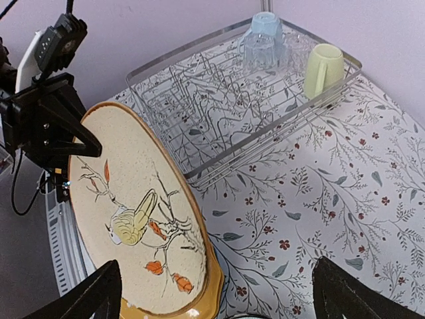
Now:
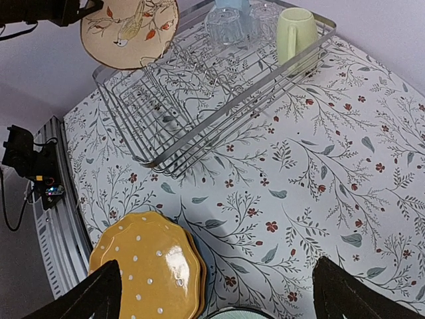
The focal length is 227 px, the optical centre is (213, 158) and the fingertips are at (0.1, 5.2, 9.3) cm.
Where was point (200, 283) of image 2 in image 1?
[218, 290]
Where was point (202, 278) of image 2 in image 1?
[220, 286]
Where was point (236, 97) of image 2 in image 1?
[268, 125]
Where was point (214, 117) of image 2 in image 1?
[245, 142]
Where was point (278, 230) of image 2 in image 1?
[290, 248]
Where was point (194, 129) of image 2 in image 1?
[225, 150]
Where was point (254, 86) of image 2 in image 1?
[284, 117]
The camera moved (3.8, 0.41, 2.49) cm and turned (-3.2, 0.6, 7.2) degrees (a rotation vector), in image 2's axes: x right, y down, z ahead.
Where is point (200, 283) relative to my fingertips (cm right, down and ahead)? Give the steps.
Match in image 1: (218, 290)
Lens distortion: too large to triangulate
Depth by eye ≈ 23.5 cm
Right of the camera ≈ -1.5 cm
Down from the camera ≈ 14.5 cm
Offset = (right, down, depth) - fingertips = (-1.5, 14.5, 23.5) - (0.1, 5.2, 9.3) = (-1.6, 9.3, 14.2) cm
Is that point where the fingertips would close? no
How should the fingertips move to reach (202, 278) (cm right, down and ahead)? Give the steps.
Match in image 1: (220, 286)
Lens distortion: too large to triangulate
Depth by eye ≈ 24.4 cm
Right of the camera ≈ -1.3 cm
Down from the camera ≈ 14.3 cm
Offset = (right, down, depth) - fingertips = (-1.3, 14.3, 24.4) - (0.1, 5.2, 9.3) = (-1.4, 9.1, 15.1) cm
Is that point where the fingertips would close? no
